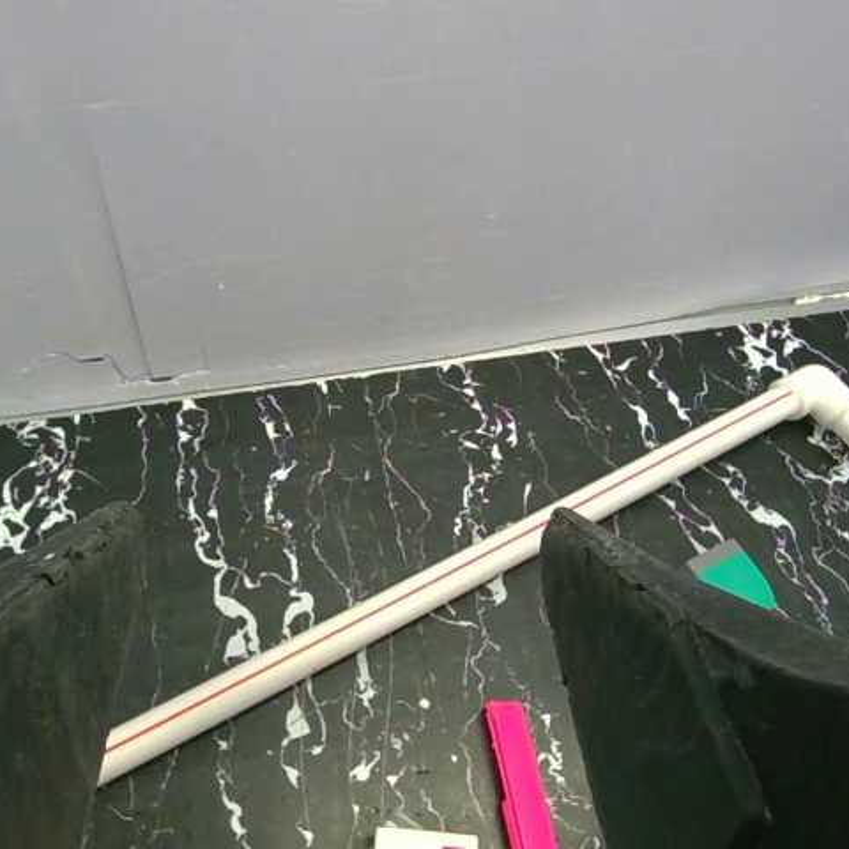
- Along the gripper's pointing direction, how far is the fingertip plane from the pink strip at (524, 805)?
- 1.2 inches
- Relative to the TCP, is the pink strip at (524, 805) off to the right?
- yep
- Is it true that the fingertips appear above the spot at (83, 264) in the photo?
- nope
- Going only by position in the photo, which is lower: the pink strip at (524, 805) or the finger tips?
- the pink strip at (524, 805)
